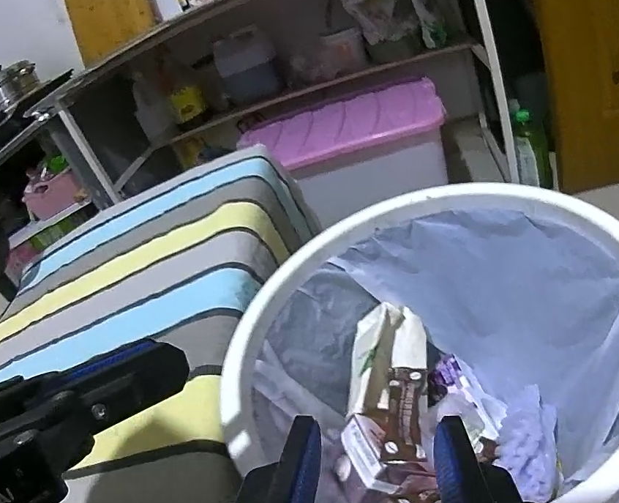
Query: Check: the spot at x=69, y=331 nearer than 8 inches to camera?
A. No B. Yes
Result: A.
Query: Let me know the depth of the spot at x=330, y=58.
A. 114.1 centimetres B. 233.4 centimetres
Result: A.
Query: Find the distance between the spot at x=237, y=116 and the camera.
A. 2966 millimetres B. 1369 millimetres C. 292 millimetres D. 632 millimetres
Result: B.
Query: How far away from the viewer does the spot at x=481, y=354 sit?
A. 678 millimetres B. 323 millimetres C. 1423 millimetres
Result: B.
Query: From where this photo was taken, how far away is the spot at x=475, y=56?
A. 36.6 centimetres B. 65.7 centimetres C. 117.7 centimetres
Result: C.
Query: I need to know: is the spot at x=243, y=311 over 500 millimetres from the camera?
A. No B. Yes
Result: A.
